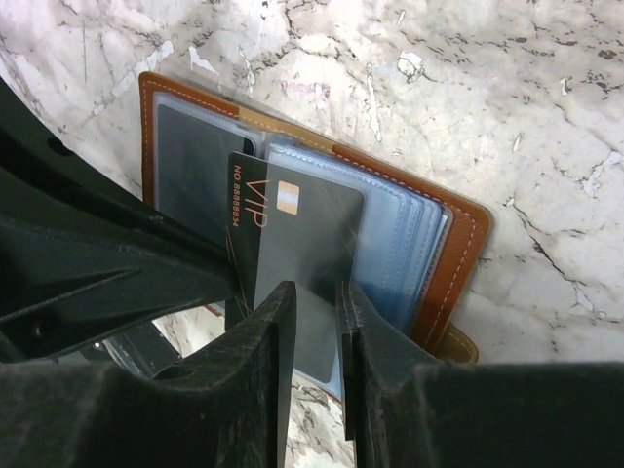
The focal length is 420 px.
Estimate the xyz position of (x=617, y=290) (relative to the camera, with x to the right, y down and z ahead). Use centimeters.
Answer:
(7.8, 1.4, 10.2)

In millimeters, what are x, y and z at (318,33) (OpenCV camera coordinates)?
(2, -66, 138)

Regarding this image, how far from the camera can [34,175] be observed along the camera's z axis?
0.510 feet

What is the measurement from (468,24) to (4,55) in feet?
1.10

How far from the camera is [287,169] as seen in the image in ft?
0.49

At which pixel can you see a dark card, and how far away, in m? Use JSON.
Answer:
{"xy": [311, 223], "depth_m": 0.149}

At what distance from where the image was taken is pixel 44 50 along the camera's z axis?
26.8cm

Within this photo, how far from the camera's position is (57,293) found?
0.504 feet

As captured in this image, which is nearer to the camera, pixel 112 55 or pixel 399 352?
pixel 399 352

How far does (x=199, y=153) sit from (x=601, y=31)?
0.14m

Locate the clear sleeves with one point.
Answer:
[398, 244]

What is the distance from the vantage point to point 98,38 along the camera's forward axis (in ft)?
0.74

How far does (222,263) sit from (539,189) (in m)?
0.12

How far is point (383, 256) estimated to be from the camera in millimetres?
137

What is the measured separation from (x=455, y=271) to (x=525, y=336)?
0.03 metres

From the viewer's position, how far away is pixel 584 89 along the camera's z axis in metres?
0.10

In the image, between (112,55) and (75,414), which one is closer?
(75,414)

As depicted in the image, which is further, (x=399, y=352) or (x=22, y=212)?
(x=22, y=212)

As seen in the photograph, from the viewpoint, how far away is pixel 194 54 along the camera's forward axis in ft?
0.59
